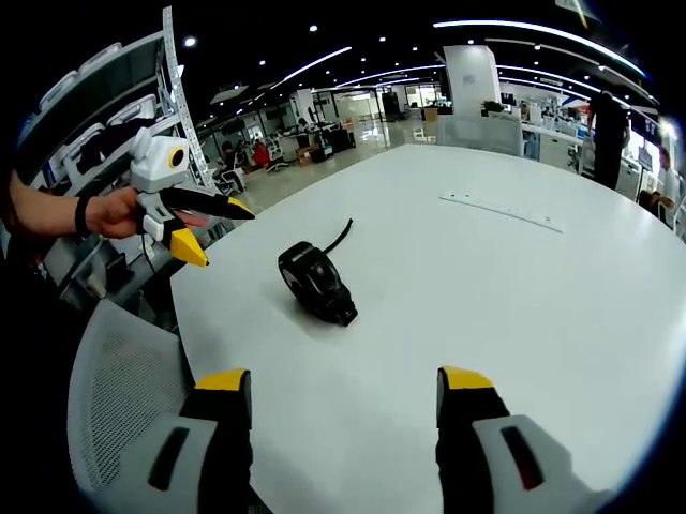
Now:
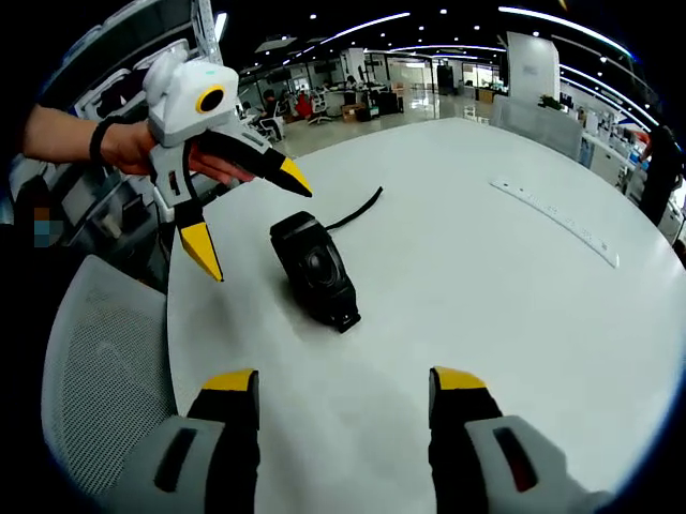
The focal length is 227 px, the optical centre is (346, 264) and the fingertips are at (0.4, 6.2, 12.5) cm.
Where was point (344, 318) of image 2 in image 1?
[346, 314]
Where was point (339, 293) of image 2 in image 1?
[337, 297]
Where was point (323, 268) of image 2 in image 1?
[326, 276]
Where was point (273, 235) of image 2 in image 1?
[282, 261]
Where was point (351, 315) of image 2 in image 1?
[350, 311]
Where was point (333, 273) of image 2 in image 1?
[334, 281]
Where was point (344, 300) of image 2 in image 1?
[342, 300]
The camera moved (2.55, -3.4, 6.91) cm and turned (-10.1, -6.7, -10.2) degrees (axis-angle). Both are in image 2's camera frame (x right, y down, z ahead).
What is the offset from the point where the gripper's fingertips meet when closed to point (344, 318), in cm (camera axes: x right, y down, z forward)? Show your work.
Same point in image 1: (346, 314)
Lens distortion: small
Without the rotation = (346, 314) rotated by (10.1, 6.7, 10.2) degrees = (367, 275)
Parallax in y = 275 − 318 = -43 px
Pixels from centre = 275 − 264 = 11 px
Depth = (focal length × move down − pixels from centre × move ahead) / parallax = (227 × (-3.4) − 11 × 6.91) / (-43) = (-771.8 − 76.01) / (-43) = -847.81 / (-43) = 19.7 cm
Right of the camera = (x − centre x) × depth / focal length = (344 − 346) × 19.7 / 227 = -0.2 cm
Down from the camera = (y − centre y) × depth / focal length = (318 − 264) × 19.7 / 227 = 4.7 cm
Offset = (right, down, depth) − fingertips = (-0.2, 4.7, 19.7) − (0.4, 6.2, 12.5) = (-0.6, -1.5, 7.2) cm
Between the fingers? no
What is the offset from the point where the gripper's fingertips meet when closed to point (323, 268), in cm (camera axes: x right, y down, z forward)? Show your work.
Same point in image 1: (326, 276)
Lens distortion: small
Without the rotation = (326, 276) rotated by (10.1, 6.7, 10.2) degrees = (354, 235)
Parallax in y = 235 − 268 = -33 px
Pixels from centre = 235 − 264 = -29 px
Depth = (focal length × move down − pixels from centre × move ahead) / parallax = (227 × (-3.4) − (-29) × 6.91) / (-33) = (-771.8 − (-200.39)) / (-33) = -571.41 / (-33) = 17.3 cm
Right of the camera = (x − centre x) × depth / focal length = (323 − 346) × 17.3 / 227 = -1.8 cm
Down from the camera = (y − centre y) × depth / focal length = (268 − 264) × 17.3 / 227 = 0.3 cm
Offset = (right, down, depth) − fingertips = (-1.8, 0.3, 17.3) − (0.4, 6.2, 12.5) = (-2.2, -5.9, 4.8) cm
Between the fingers? no
